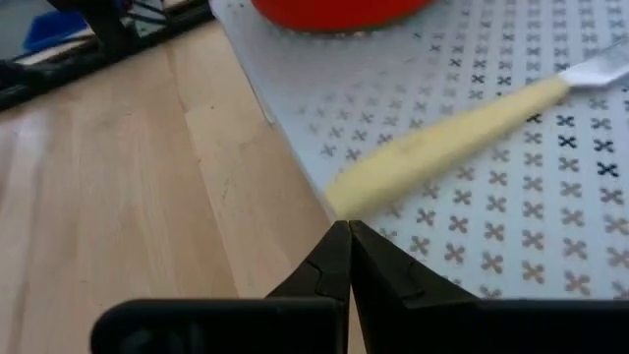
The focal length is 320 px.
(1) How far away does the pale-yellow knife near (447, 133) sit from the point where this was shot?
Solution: 4.7 inches
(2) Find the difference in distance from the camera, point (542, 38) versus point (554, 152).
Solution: 1.5 inches
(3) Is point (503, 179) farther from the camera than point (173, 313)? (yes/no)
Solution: yes
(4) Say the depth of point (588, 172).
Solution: 4.3 inches
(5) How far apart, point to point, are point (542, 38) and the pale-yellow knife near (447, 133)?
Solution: 3.4 inches
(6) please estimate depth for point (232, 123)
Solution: 14.7 inches
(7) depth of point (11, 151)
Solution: 16.9 inches
